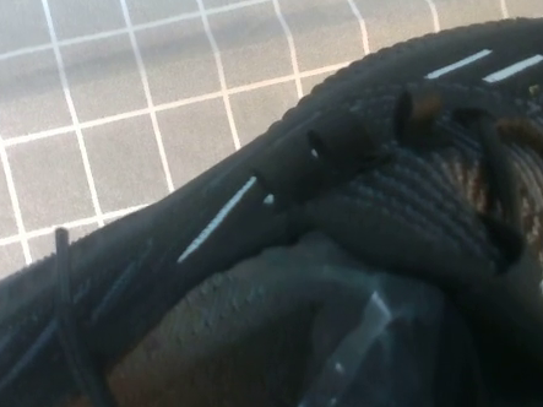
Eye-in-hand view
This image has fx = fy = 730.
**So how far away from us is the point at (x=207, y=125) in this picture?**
About 15.1 inches

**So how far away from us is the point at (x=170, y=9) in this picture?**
About 15.2 inches

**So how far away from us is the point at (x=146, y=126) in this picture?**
About 14.9 inches

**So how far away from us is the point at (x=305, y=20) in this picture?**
About 15.6 inches

